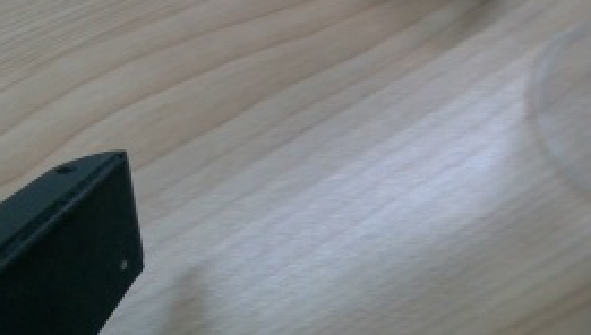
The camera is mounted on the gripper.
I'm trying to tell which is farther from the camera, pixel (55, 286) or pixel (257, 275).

pixel (257, 275)

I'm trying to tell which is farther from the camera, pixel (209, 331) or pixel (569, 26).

pixel (569, 26)

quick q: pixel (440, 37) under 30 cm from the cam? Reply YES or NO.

YES

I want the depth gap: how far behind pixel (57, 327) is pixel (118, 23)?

8.6 cm

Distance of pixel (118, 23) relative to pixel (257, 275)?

9.0 cm

